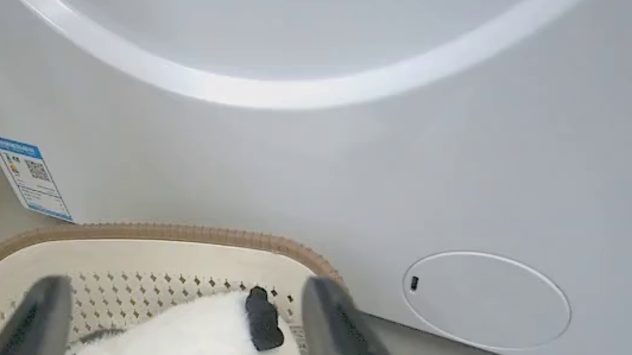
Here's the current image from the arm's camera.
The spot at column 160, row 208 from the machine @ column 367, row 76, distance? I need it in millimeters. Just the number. 245
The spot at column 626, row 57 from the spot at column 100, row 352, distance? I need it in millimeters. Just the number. 367
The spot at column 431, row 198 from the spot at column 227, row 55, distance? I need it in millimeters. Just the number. 170
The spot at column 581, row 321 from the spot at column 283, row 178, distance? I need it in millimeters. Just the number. 231
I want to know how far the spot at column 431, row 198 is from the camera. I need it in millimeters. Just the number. 418
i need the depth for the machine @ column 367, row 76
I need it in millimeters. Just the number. 388
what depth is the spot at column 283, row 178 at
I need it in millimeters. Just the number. 455
